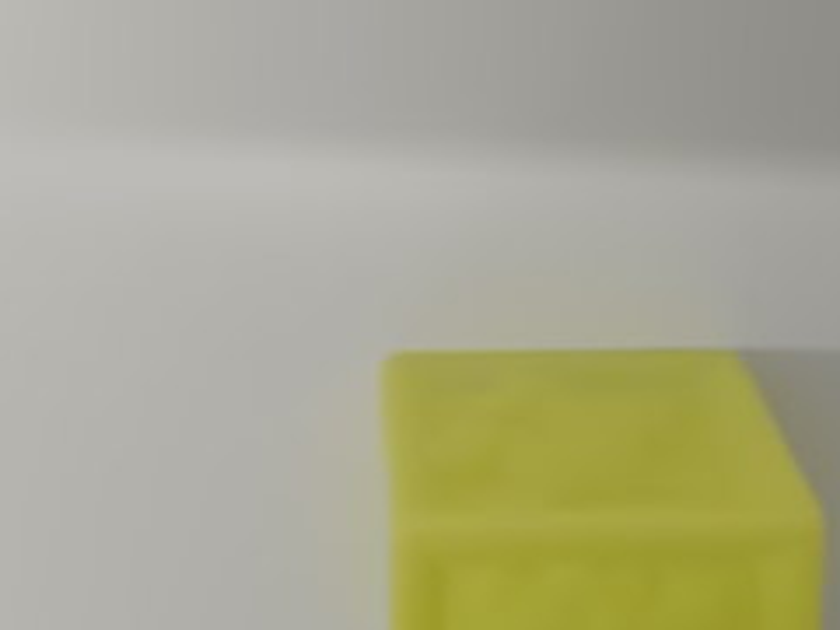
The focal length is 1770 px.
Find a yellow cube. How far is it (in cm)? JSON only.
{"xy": [607, 516], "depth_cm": 22.0}
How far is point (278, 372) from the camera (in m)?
0.268
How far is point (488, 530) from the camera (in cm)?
21.8
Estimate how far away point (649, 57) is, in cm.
25.5
